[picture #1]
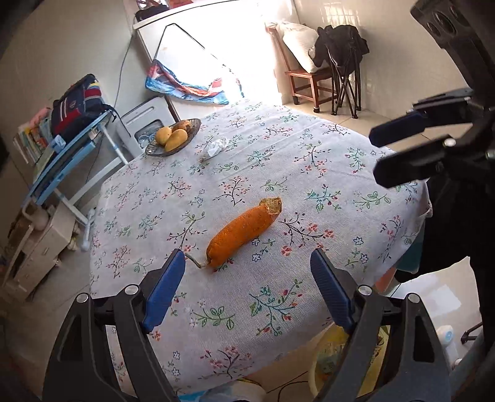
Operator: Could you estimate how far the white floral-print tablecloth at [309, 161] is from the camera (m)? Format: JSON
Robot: {"value_m": 0.242}
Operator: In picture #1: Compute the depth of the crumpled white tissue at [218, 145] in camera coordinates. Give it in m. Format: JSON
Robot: {"value_m": 0.318}
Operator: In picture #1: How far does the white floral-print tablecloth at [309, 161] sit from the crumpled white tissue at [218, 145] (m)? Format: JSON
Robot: {"value_m": 0.158}
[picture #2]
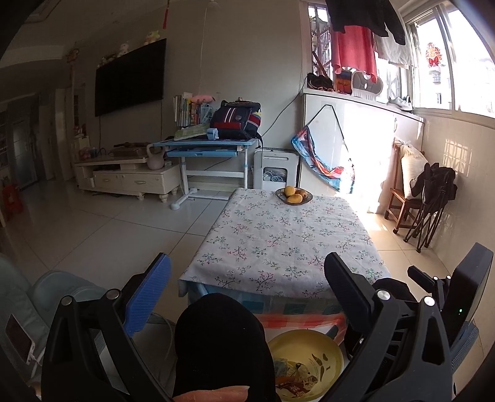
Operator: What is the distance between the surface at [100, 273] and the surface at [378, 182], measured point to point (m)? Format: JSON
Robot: {"value_m": 2.144}
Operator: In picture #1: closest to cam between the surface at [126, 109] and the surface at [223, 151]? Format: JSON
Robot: {"value": "surface at [223, 151]"}
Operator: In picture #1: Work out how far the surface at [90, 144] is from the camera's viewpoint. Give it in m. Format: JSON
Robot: {"value_m": 0.665}
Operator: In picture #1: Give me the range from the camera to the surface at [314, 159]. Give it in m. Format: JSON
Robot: {"value_m": 0.242}
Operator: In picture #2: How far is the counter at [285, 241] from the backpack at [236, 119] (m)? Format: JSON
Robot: {"value_m": 0.973}
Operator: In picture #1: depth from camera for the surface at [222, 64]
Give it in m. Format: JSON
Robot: {"value_m": 0.974}
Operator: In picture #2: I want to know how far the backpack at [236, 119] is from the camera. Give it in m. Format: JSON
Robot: {"value_m": 1.202}
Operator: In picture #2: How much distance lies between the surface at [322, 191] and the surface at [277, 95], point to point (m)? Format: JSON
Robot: {"value_m": 0.901}
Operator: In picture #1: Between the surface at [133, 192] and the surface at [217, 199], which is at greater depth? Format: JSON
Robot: {"value": "surface at [133, 192]"}
